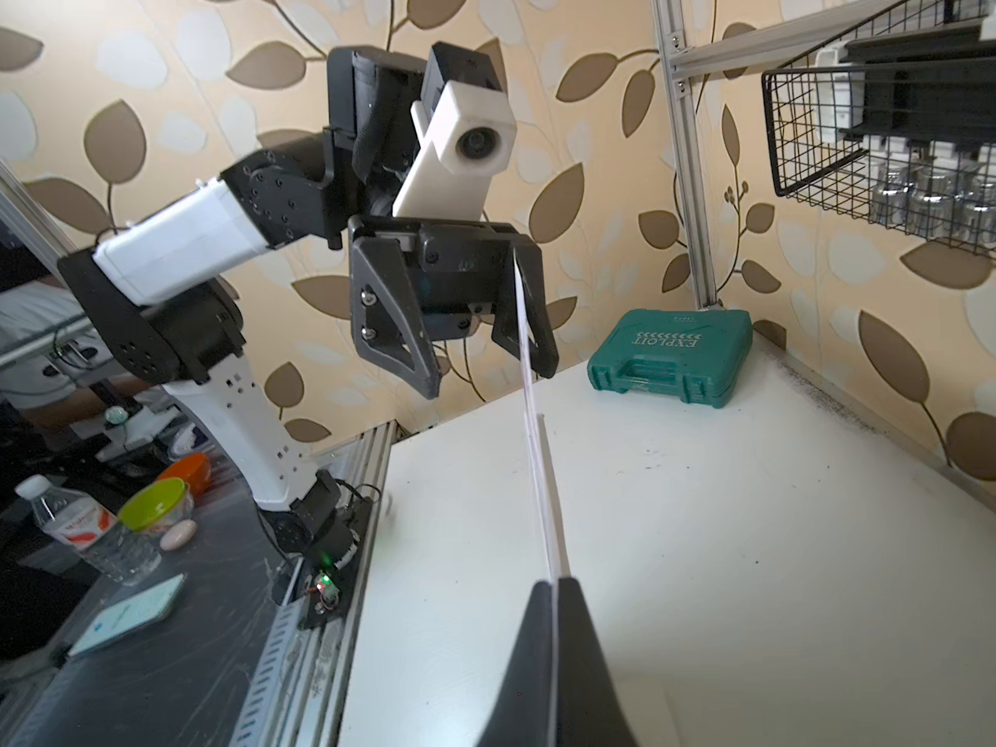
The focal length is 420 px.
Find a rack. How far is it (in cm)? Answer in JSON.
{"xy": [954, 138], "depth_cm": 19.6}
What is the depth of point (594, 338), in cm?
95.2
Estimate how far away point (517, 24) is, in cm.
69.0
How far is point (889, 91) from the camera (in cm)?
21.7
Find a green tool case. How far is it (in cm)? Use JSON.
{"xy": [680, 353], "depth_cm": 68.0}
